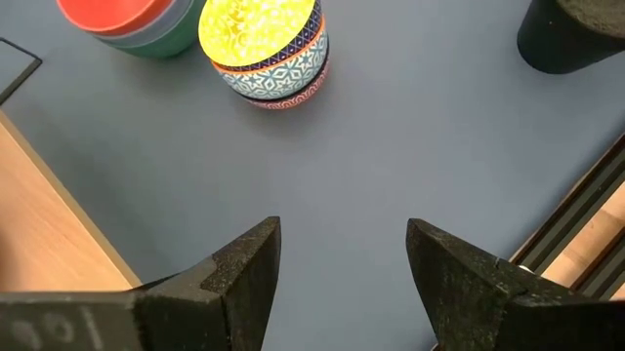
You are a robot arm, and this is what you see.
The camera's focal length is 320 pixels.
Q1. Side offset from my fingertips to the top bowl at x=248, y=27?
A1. Something like 7.2 centimeters to the left.

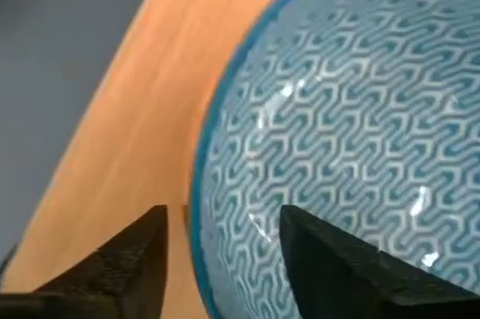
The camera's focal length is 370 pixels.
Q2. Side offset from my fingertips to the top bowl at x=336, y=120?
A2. Something like 3.7 centimeters to the right.

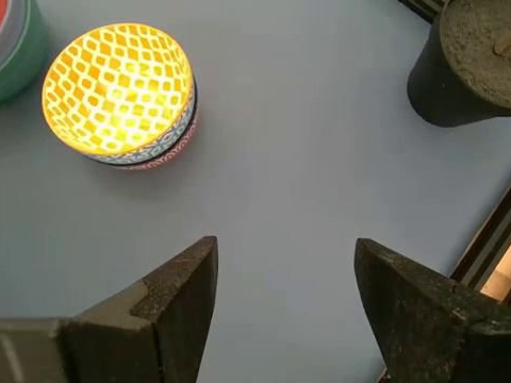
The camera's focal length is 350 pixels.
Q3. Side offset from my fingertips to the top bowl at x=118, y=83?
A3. Something like 13.6 centimeters to the left.

